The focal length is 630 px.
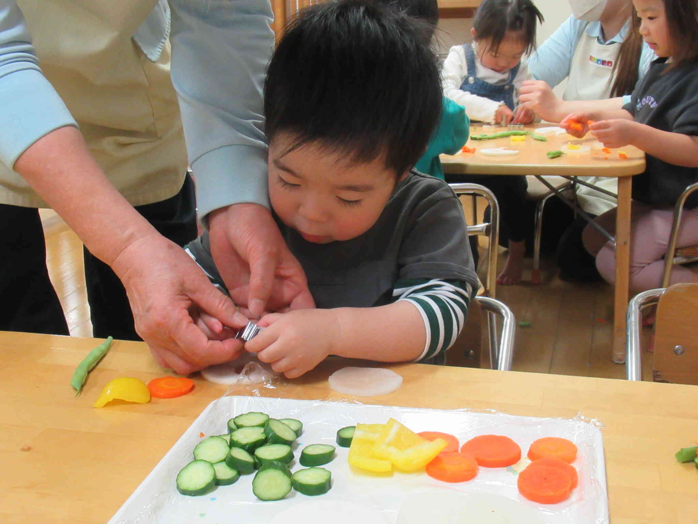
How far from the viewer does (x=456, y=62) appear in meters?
2.81

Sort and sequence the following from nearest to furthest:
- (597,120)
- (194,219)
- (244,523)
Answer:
1. (244,523)
2. (194,219)
3. (597,120)

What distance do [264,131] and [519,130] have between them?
160cm

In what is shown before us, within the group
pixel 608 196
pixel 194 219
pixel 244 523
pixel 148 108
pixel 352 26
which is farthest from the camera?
pixel 608 196

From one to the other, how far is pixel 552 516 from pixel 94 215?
545mm

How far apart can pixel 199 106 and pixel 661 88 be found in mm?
1618

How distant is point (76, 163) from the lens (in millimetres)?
686

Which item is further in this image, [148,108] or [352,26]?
[148,108]

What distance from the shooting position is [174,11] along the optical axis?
969 mm

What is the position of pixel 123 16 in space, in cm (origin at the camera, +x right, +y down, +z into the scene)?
(-33, -36, 93)

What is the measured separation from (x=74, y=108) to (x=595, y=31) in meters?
2.43

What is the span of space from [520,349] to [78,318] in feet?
5.59

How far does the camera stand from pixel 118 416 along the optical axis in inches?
25.7

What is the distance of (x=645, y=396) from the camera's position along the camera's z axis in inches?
25.9

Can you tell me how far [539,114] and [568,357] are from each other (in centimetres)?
89

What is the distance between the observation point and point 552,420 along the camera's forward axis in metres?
0.60

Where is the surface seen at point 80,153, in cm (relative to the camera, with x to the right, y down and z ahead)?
(-30, -12, 69)

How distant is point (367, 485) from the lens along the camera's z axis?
54 cm

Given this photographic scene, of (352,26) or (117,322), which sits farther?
(117,322)

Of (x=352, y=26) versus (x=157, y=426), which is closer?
(x=157, y=426)

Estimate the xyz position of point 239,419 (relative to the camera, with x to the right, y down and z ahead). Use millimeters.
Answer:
(-110, 157, 625)

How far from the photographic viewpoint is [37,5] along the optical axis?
91 cm

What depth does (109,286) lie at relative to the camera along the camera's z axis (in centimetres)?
119
